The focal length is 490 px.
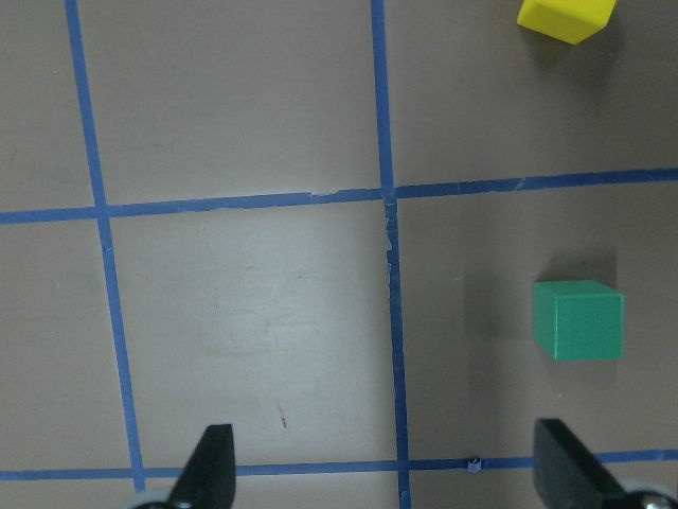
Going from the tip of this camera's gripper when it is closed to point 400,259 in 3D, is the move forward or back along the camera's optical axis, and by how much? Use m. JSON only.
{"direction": "forward", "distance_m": 0.244}

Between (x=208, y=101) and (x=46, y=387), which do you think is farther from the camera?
(x=46, y=387)

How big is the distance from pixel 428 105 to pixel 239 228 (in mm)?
181

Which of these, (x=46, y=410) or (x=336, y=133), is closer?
(x=336, y=133)

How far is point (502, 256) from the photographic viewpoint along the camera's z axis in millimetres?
399

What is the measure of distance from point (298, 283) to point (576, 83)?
0.269 m

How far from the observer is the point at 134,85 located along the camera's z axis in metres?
0.393

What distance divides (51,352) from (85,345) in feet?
0.107

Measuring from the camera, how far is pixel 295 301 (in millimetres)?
415

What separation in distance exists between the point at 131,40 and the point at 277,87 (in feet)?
0.395

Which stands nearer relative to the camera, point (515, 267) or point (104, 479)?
point (515, 267)

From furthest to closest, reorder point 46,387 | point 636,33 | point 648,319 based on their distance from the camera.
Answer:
point 46,387, point 648,319, point 636,33

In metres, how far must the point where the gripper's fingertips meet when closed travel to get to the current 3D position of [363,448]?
0.295

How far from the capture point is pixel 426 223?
0.398 metres

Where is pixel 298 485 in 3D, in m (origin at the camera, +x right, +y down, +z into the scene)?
(-0.039, 0.206, 0.442)

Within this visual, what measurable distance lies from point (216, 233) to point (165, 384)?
0.470 ft

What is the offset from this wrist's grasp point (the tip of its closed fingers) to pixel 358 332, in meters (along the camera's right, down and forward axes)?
(0.002, 0.007, 0.256)

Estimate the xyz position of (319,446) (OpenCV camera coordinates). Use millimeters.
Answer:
(-20, 169, 435)

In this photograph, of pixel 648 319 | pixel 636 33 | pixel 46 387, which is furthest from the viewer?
pixel 46 387

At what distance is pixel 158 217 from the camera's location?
409 mm

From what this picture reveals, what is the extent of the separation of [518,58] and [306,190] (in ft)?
0.629

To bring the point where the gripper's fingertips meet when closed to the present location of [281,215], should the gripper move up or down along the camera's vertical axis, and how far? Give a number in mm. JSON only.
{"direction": "up", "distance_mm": 91}

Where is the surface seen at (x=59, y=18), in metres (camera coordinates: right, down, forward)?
(-0.223, -0.188, 0.387)

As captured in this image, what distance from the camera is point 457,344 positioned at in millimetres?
413

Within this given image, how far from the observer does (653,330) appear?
0.403 m

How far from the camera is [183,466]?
445mm

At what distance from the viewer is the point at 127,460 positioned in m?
0.447
